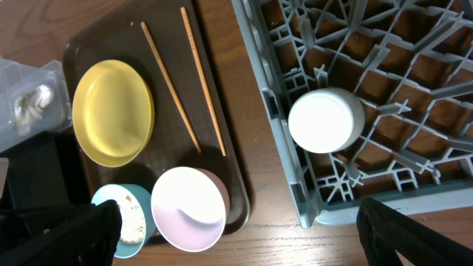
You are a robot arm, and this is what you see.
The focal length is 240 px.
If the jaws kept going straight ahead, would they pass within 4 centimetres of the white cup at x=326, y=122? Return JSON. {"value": false}
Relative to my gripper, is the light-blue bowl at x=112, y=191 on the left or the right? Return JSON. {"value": "left"}
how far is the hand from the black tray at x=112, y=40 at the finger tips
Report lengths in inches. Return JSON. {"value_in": 17.6}
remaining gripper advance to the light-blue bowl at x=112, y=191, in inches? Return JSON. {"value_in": 10.2}
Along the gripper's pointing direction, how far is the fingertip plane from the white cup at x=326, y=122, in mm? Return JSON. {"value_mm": 124}
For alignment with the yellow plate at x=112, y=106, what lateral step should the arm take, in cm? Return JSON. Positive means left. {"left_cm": 22.3}
